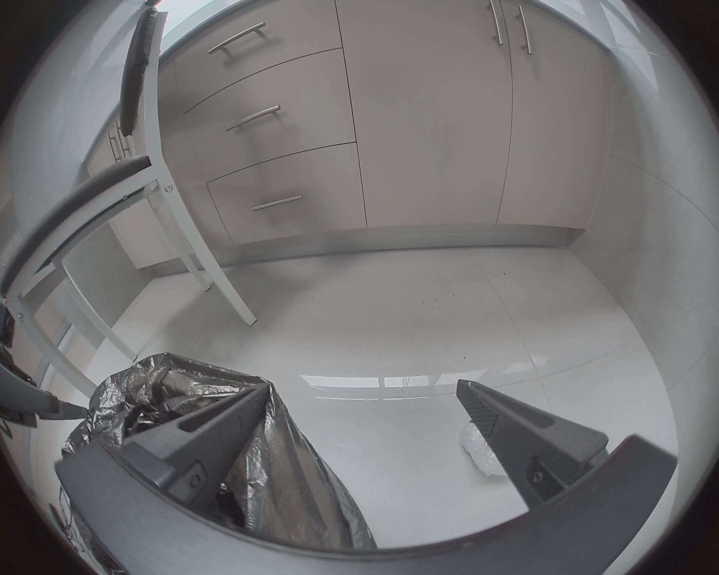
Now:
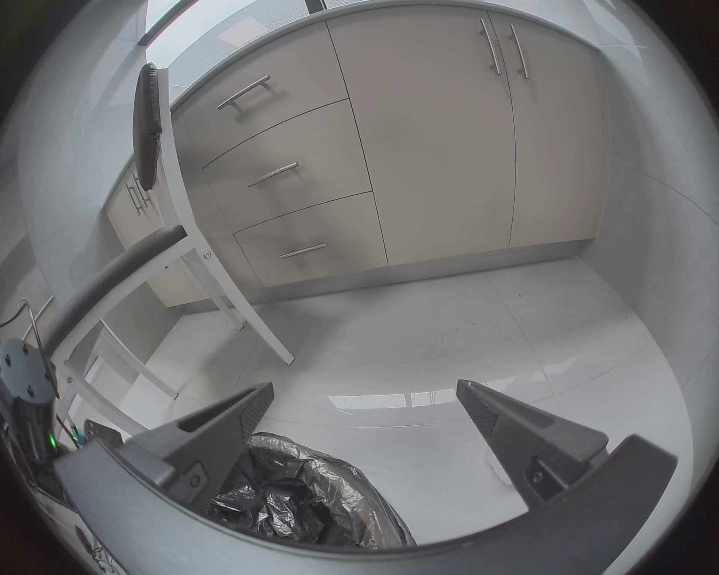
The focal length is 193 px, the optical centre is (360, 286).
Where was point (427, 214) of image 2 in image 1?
[413, 174]
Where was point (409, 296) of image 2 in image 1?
[387, 263]
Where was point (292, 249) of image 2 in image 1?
[265, 202]
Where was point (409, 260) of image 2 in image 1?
[389, 223]
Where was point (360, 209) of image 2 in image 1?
[341, 161]
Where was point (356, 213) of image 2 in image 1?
[336, 165]
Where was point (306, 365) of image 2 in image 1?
[268, 327]
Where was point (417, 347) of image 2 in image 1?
[390, 314]
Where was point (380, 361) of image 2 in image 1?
[348, 326]
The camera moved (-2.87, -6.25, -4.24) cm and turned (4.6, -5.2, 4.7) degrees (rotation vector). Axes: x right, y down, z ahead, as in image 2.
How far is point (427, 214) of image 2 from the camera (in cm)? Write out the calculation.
Same point in image 1: (413, 174)
Lens distortion: too large to triangulate
Depth ~ 46.8 cm
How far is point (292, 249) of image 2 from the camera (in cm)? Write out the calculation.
Same point in image 1: (265, 202)
Lens distortion: too large to triangulate
Depth ~ 56.6 cm
